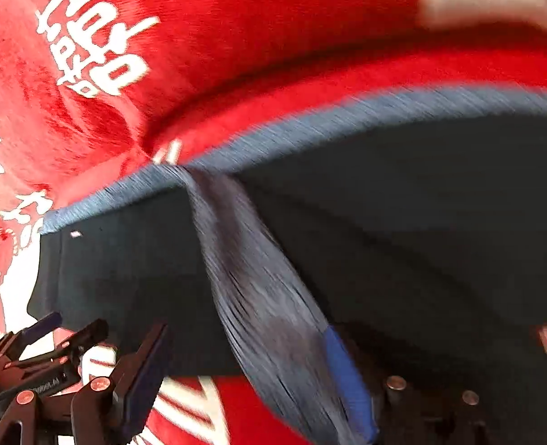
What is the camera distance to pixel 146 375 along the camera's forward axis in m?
0.075

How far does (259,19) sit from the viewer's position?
0.550 ft

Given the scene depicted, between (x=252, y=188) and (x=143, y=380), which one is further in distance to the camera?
(x=252, y=188)

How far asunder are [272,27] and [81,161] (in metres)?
0.363

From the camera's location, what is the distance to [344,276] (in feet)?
0.504

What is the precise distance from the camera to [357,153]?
6.69 inches

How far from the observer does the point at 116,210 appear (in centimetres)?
26.7

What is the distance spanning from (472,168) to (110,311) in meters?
0.329

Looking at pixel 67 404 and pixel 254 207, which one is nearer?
pixel 67 404

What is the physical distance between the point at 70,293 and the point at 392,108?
1.299 ft

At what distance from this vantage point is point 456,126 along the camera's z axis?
141mm

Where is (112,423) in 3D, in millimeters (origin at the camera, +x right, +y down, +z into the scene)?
(-43, 53, 51)

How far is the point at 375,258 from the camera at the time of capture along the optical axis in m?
0.150

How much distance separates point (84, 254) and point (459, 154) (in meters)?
0.385

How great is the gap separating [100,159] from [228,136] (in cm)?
26.6

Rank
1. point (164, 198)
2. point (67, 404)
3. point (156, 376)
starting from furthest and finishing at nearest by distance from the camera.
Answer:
point (164, 198), point (156, 376), point (67, 404)

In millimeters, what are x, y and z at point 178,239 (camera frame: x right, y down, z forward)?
(-78, 13, 218)

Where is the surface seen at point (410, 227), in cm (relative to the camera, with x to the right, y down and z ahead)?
(7.9, 0.1, 14.6)

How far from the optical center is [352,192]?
16.7 centimetres

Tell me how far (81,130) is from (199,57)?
0.219m

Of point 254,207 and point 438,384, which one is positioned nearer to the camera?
point 438,384

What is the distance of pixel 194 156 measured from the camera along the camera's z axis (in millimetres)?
243

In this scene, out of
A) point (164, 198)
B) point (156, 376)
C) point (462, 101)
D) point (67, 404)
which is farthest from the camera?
point (164, 198)
